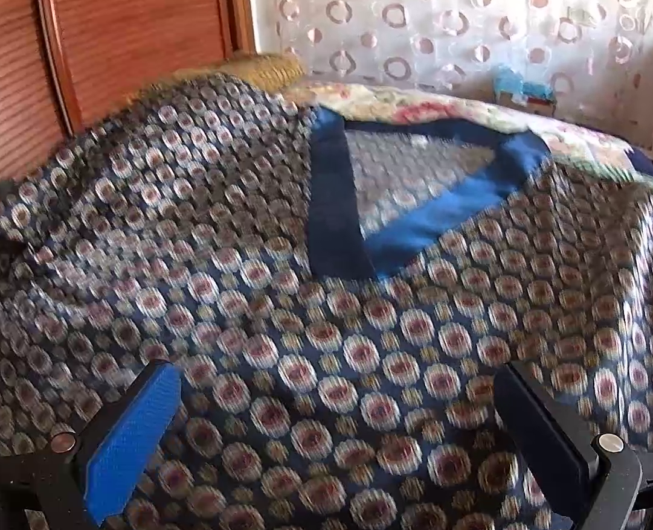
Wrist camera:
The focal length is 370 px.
1. Is the spot at [241, 523] nearer to the point the photo was taken from than the spot at [287, 143]?
Yes
2. Is the spot at [434, 47] nearer to the point the photo was taken from than the spot at [557, 192]?
No
3. Is the spot at [301, 42] nearer to the point the photo was taken from than the spot at [392, 213]?
No
4. What's the length of the vector from the spot at [577, 102] to the spot at [287, 143]?
1847 mm
